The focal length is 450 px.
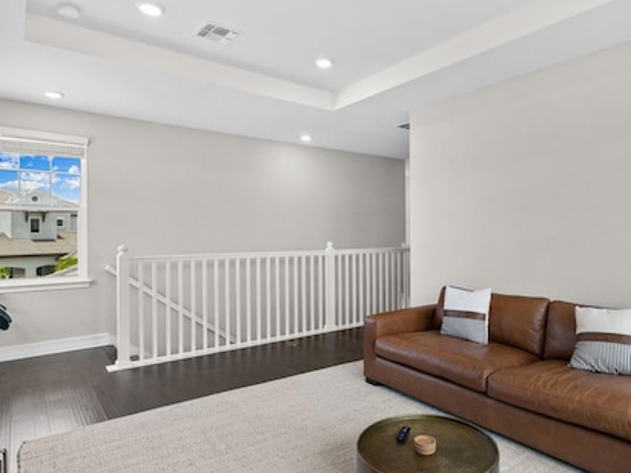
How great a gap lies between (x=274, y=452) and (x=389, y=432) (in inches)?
33.7

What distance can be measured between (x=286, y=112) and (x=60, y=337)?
338cm

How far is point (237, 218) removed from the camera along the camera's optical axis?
6228 mm

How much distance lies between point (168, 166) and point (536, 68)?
13.9 ft

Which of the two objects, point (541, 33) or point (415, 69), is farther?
point (415, 69)

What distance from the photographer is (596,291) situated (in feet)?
10.3

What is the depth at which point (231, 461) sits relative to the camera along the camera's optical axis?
8.57 feet

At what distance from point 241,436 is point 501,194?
9.44 feet

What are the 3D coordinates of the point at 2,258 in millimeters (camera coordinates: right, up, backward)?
(-3150, -226, -5033)

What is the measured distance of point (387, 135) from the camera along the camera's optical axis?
597 cm

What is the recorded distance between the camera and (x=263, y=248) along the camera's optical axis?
254 inches

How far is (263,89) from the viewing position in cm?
442

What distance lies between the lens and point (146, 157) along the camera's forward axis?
18.3ft

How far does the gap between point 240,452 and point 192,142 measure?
13.6 feet

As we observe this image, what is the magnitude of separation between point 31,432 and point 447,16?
3.94 m

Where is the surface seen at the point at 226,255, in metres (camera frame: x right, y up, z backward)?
(-0.93, -0.21, -4.99)

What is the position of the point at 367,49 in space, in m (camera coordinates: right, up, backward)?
(0.45, 1.57, -3.73)

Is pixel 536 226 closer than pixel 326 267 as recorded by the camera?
Yes

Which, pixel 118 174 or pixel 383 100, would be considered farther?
pixel 118 174

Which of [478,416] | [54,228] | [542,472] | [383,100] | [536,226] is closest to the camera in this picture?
[542,472]

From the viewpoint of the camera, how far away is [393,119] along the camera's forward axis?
5128 mm

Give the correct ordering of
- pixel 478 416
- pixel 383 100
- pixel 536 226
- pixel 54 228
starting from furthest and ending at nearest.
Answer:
1. pixel 54 228
2. pixel 383 100
3. pixel 536 226
4. pixel 478 416

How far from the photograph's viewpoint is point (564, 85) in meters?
3.36
